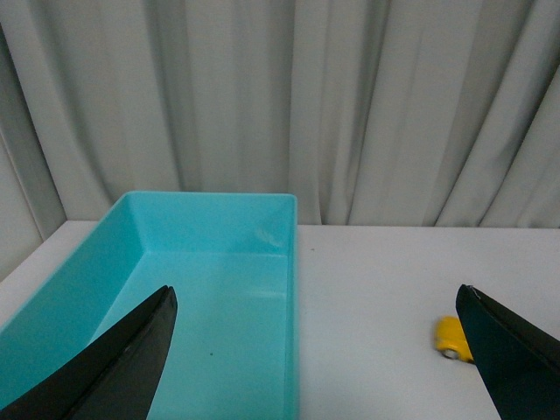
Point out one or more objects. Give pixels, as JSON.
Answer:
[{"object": "open turquoise bin", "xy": [211, 223]}]

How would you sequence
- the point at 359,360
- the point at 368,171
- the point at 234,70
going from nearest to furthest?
1. the point at 359,360
2. the point at 234,70
3. the point at 368,171

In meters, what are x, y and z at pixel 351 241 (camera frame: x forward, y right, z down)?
(0.549, 0.112, 0.042)

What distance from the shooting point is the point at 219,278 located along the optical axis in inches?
18.42

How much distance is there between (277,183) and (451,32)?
29.5 centimetres

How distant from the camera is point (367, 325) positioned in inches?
16.01

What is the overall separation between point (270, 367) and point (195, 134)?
0.325 m

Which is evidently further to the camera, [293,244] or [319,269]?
[319,269]

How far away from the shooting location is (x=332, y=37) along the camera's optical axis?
16.52 inches

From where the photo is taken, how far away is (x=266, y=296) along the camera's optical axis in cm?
43.8

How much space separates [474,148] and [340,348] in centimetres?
34.1

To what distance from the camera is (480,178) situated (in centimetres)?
52.4

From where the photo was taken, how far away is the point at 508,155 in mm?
511

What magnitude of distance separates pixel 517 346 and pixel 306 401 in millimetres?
291

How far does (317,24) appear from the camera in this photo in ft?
1.320

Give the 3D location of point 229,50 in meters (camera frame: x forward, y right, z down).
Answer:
(0.426, -0.061, -0.202)

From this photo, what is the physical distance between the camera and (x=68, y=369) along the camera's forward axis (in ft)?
0.219

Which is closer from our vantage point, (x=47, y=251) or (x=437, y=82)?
(x=437, y=82)
